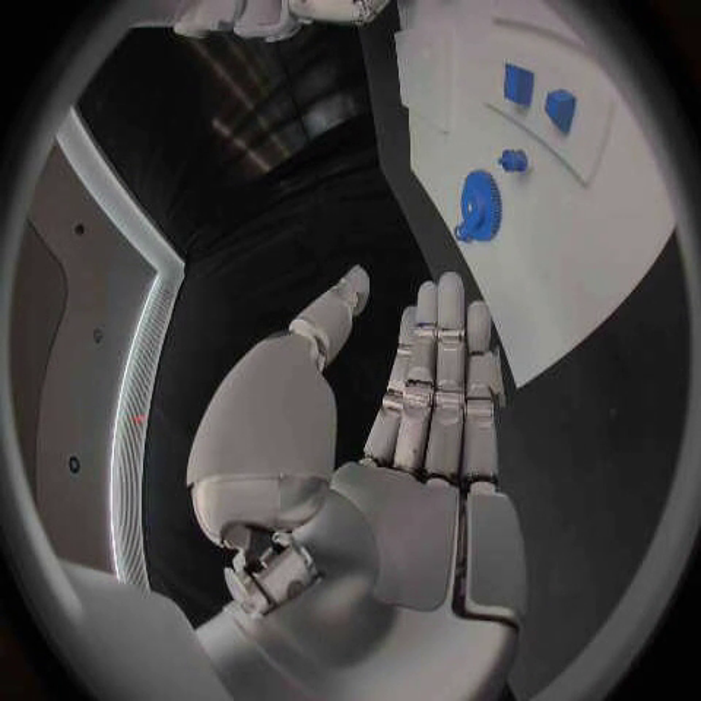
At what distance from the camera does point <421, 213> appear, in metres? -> 0.350
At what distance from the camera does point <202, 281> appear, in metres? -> 1.138
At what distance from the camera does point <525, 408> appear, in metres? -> 0.182
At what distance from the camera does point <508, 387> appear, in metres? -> 0.205
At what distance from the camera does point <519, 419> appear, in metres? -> 0.193
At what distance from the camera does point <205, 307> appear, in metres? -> 1.023
